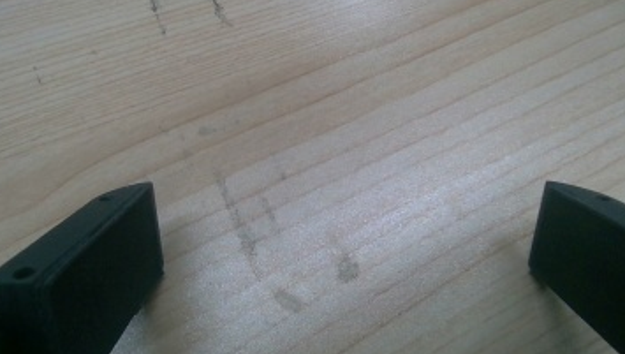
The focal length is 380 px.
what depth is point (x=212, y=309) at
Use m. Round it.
0.10m
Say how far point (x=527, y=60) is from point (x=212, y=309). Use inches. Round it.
5in
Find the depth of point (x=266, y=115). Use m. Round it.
0.12m
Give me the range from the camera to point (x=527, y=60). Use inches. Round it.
5in
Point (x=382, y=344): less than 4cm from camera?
no
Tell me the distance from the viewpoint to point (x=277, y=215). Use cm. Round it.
11cm
